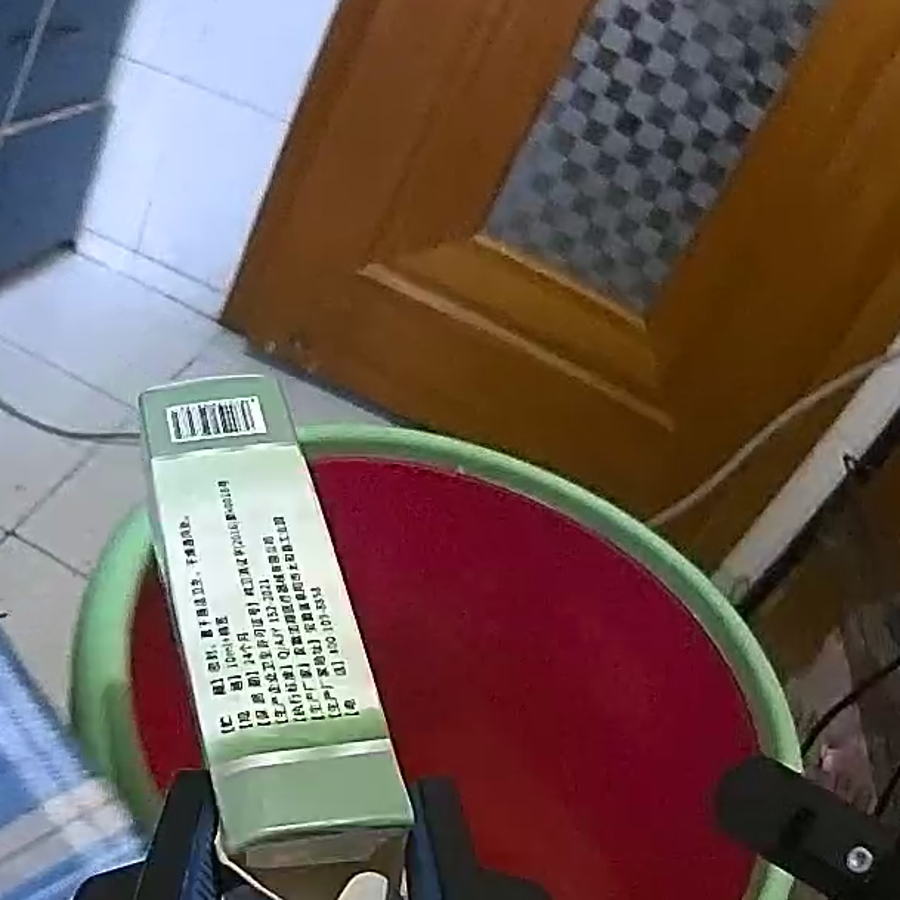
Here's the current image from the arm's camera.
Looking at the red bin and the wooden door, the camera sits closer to the red bin.
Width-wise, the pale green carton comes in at 2.5 cm.
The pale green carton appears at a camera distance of 12.7 cm.
